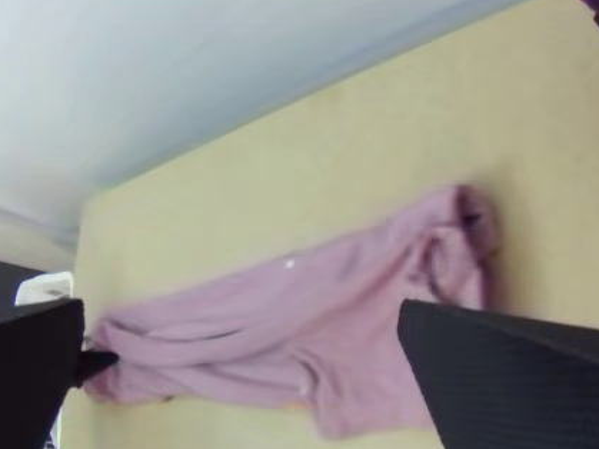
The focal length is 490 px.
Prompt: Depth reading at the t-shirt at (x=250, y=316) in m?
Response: ~0.492 m

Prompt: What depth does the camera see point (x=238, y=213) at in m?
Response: ~0.550 m

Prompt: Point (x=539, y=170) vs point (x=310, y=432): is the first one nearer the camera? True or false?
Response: true

